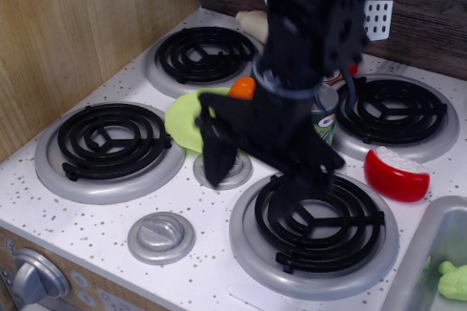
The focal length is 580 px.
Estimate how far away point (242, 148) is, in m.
0.38
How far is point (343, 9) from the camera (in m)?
0.27
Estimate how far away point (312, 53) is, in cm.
29.7
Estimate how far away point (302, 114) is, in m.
0.35
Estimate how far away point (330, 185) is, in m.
0.36
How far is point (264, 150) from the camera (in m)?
0.37
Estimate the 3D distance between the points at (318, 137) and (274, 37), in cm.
7.8
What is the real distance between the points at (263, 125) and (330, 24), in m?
0.09
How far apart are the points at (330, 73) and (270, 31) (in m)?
0.04
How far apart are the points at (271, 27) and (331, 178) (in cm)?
10.4
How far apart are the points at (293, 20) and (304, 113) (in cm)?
7.4
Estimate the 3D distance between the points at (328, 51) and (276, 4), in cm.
4.1
